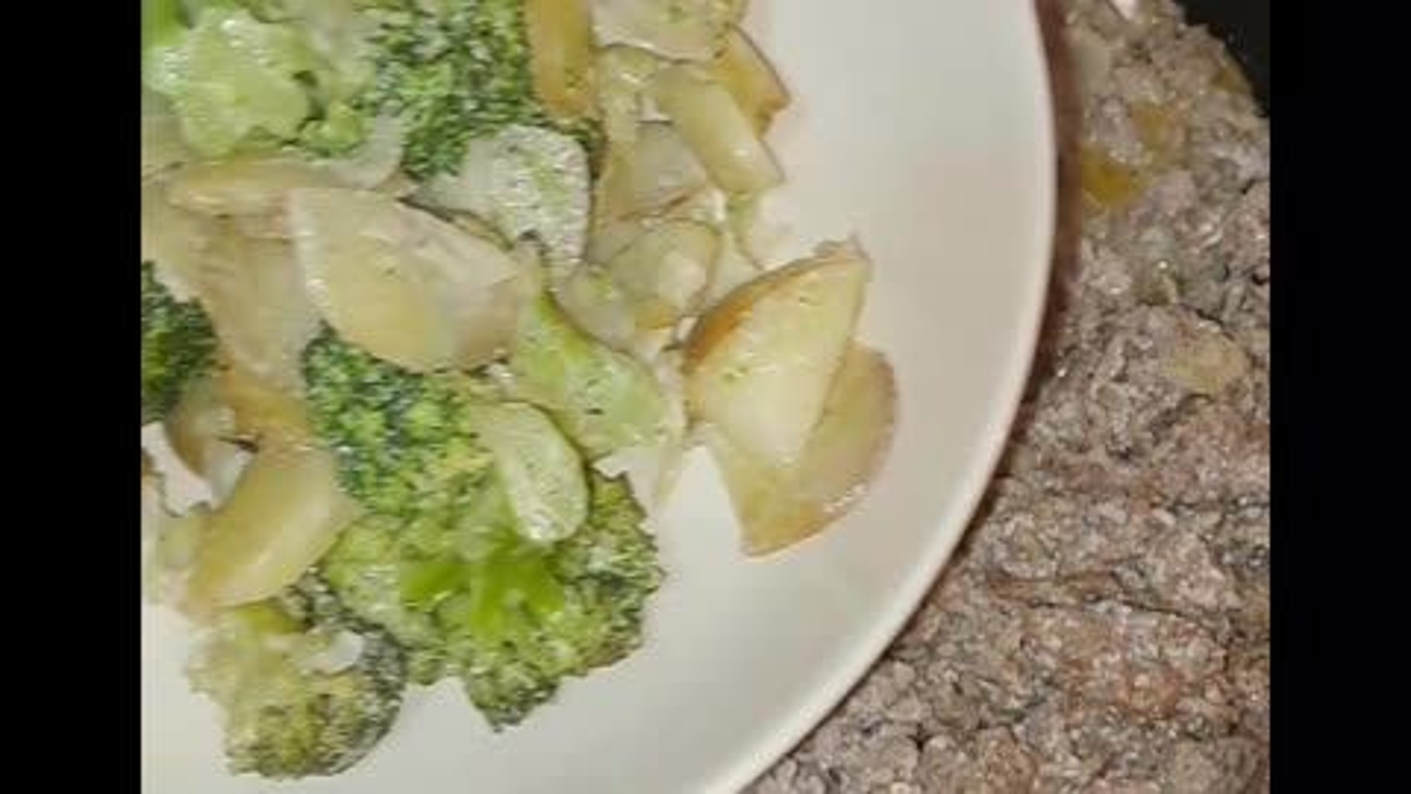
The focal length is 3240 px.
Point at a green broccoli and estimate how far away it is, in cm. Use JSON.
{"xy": [468, 542], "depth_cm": 59.8}
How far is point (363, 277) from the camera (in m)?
0.585
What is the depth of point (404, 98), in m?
0.594
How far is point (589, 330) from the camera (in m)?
0.610
